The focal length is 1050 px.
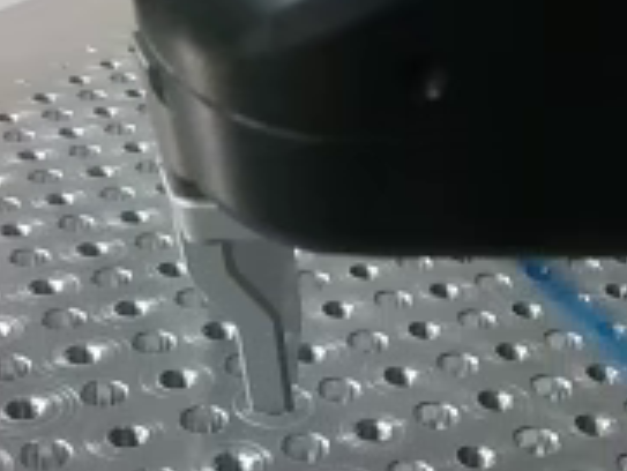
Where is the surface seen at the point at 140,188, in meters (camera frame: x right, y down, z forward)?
(-0.045, -0.012, 0.283)

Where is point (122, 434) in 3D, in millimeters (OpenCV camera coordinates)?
(-34, 36, 191)

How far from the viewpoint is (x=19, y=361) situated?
0.686 ft

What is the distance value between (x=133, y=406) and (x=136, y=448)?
13 millimetres

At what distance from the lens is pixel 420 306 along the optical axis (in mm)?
240

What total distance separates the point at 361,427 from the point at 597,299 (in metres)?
0.08

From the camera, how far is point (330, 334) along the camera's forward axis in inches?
8.87

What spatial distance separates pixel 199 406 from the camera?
0.20 metres

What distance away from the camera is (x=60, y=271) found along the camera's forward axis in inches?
9.48

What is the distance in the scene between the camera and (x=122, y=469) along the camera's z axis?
0.18 meters

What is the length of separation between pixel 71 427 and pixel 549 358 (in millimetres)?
100

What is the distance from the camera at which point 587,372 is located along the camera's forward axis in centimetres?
22.1

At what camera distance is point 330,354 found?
0.22 m

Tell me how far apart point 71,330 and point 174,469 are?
0.162ft

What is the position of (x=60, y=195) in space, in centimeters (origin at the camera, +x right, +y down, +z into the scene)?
(-6.4, -1.0, 27.7)

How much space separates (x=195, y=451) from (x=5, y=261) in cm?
8.0

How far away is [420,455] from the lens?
190 mm
